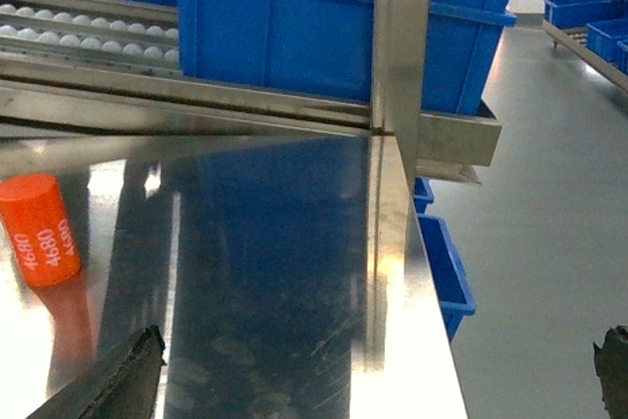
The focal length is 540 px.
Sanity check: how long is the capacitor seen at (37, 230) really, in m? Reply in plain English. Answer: The longest side of the capacitor seen at (37, 230) is approximately 0.094 m.
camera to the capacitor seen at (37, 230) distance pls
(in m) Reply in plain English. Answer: From the lens, the capacitor seen at (37, 230) is about 0.424 m away.
